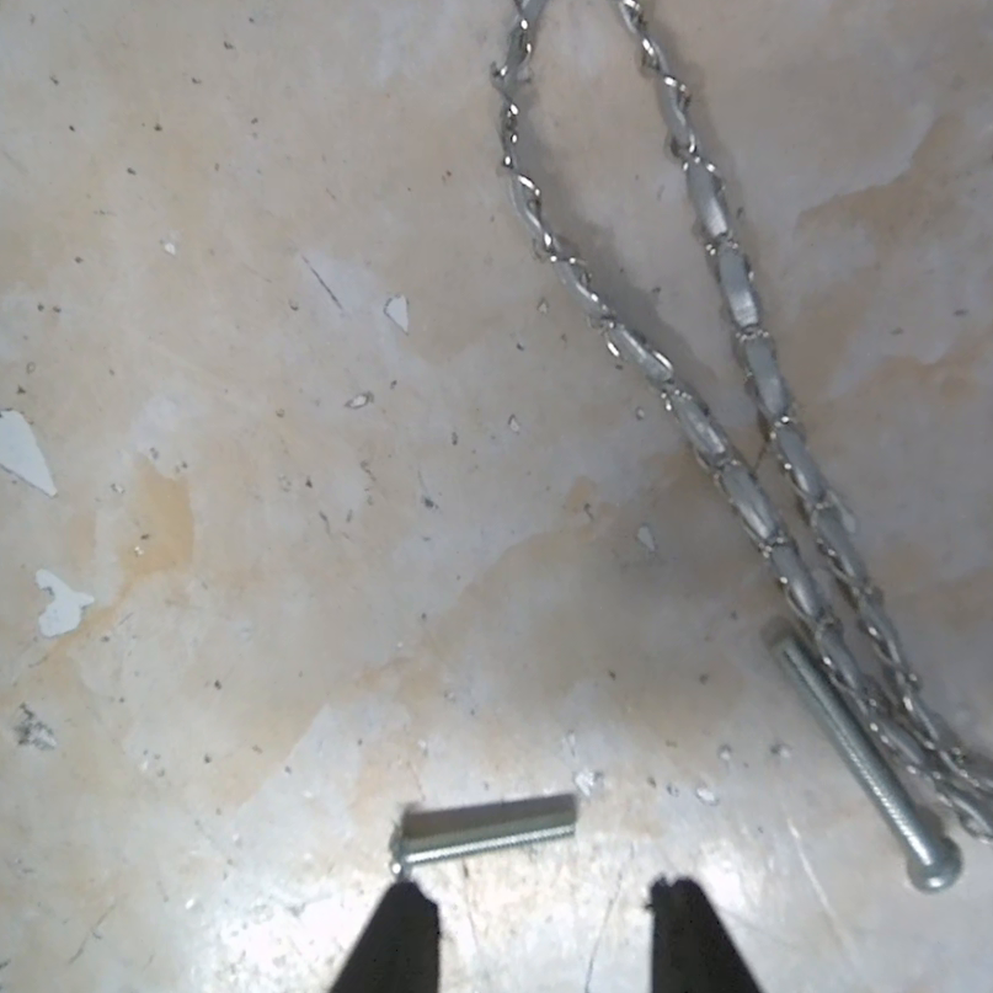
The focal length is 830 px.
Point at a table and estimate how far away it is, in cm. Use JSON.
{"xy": [67, 119], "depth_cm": 15.0}
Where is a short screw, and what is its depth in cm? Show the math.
Position in the image: (490, 832)
Edge pixels: (389, 846), (578, 802)
Size in the image = √((578 - 389)² + (846 - 802)²) = 194 px
True size ≈ 3.4 cm
Distance = focal length · true size / size in the image = 830 · 3.4 / 194 = 14.5 cm
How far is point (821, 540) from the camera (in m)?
0.13
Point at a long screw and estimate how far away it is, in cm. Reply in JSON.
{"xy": [857, 752], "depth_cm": 13.2}
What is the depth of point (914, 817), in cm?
13.1
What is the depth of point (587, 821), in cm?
14.1
